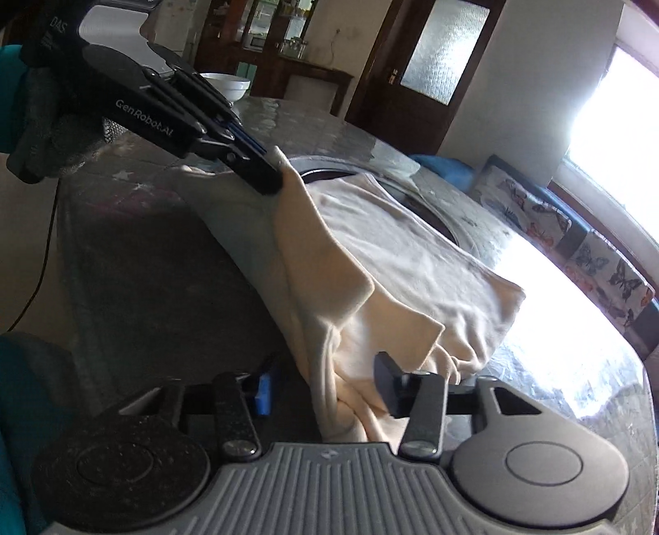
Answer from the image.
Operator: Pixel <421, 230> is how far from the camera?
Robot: 0.371 metres
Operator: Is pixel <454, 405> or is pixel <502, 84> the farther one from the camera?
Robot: Pixel <502, 84>
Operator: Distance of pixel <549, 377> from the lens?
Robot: 0.245 metres
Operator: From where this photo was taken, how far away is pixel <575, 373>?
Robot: 0.266 metres
